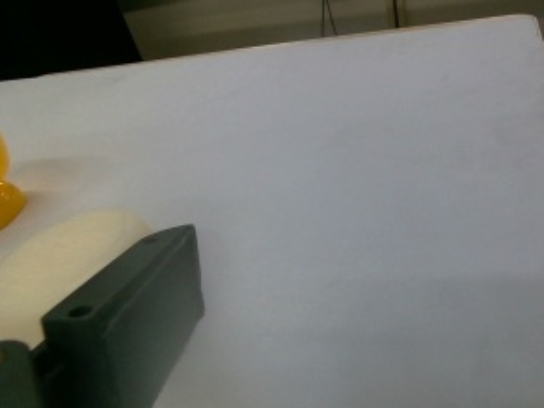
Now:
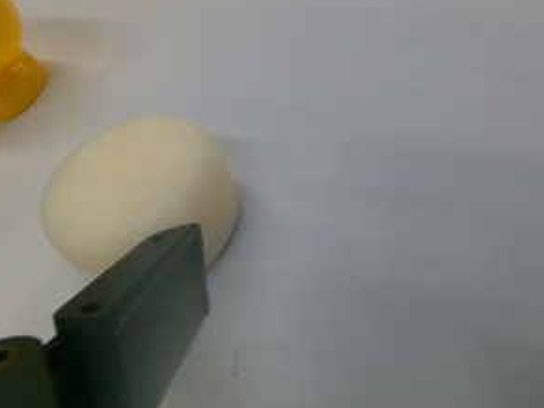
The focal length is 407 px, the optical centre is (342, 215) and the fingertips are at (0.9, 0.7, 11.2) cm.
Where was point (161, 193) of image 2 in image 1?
[92, 262]
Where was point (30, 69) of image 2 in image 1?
[11, 198]
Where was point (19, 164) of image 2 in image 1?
out of view
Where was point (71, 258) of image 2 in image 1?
[1, 328]
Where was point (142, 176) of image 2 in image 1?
[78, 251]
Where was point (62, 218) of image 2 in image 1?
out of view
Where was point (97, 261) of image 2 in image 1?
[26, 325]
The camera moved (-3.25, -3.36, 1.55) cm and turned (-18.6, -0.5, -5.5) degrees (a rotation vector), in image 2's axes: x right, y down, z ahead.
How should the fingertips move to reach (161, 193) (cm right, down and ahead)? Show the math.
In image 1: (92, 262)
Lens distortion: small
With the camera's turn undone = (92, 262) rotated by (18.6, 0.5, 5.5) degrees = (94, 104)
Shift in y = 104 - 193 = -89 px
Pixels from centre = 104 - 215 = -111 px
Depth = (focal length × move down - pixels from centre × move ahead) / shift = (407 × (-3.36) - (-111) × 1.55) / (-89) = (-1367.52 - (-172.05)) / (-89) = -1195.47 / (-89) = 13.4 cm
Right of the camera = (x - centre x) × depth / focal length = (161 - 342) × 13.4 / 407 = -6.0 cm
Down from the camera = (y - centre y) × depth / focal length = (193 - 215) × 13.4 / 407 = -0.7 cm
Offset = (right, down, depth) - fingertips = (-6.0, -0.7, 13.4) - (0.9, 0.7, 11.2) = (-6.9, -1.4, 2.2) cm
Between the fingers? no
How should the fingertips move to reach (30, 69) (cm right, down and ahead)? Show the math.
In image 1: (11, 198)
Lens distortion: small
With the camera's turn undone = (11, 198) rotated by (18.6, 0.5, 5.5) degrees = (0, 24)
Shift in y = 24 - 69 = -45 px
Pixels from centre = 24 - 215 = -191 px
Depth = (focal length × move down - pixels from centre × move ahead) / shift = (407 × (-3.36) - (-191) × 1.55) / (-45) = (-1367.52 - (-296.05)) / (-45) = -1071.47 / (-45) = 23.8 cm
Right of the camera ≈ -18.4 cm
Down from the camera ≈ -8.6 cm
Offset = (right, down, depth) - fingertips = (-18.4, -8.6, 23.8) - (0.9, 0.7, 11.2) = (-19.3, -9.3, 12.6) cm
Between the fingers? no
